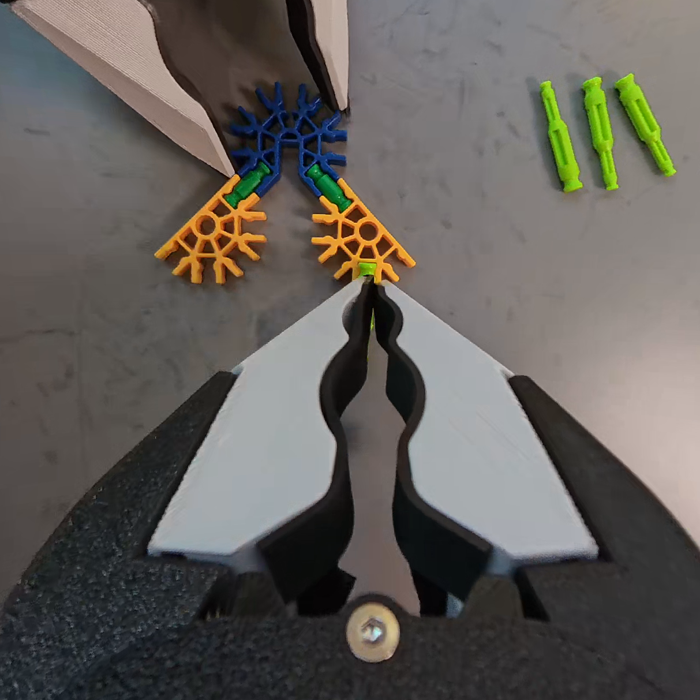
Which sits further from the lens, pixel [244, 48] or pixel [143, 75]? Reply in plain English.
That's pixel [244, 48].
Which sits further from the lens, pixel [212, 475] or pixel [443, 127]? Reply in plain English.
That's pixel [443, 127].
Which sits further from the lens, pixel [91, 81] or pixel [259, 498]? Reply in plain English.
That's pixel [91, 81].
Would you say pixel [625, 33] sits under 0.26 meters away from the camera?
Yes
